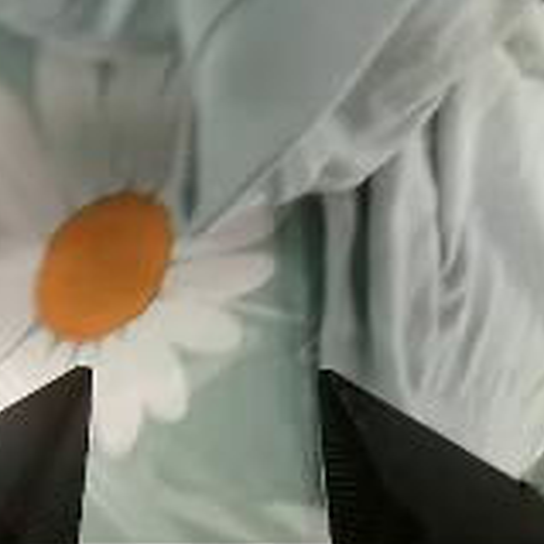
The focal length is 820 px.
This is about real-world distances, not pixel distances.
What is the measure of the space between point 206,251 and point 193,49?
2.17 inches

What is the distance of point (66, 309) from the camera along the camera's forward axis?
18.7 cm

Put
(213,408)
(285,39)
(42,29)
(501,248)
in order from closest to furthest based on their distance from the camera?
(42,29) → (285,39) → (213,408) → (501,248)

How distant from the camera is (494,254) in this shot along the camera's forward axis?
0.332 meters

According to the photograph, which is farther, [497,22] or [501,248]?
[501,248]

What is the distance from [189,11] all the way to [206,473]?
0.484 ft

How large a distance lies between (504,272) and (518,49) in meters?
0.103

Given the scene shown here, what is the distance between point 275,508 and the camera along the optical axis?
302 mm

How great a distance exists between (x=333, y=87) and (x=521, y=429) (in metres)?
0.303

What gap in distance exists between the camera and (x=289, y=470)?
0.297m

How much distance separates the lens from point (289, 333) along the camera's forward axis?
257 millimetres

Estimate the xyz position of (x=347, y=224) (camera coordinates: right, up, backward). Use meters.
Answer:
(0.023, 0.015, -0.252)

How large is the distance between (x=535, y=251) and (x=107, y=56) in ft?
0.795

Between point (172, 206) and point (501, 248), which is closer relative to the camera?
point (172, 206)

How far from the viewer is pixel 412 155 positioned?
259 mm

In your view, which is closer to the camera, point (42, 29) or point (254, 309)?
point (42, 29)

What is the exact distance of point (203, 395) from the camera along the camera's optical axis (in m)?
0.240

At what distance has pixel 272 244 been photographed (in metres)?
0.232

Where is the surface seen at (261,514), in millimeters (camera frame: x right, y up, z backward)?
(-4, -88, -298)

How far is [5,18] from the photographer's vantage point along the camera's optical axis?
0.480 ft

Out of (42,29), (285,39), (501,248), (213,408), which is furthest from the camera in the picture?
(501,248)

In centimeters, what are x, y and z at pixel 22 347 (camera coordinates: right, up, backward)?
(-5.7, -1.7, -18.4)

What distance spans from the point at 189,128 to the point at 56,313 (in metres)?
0.052
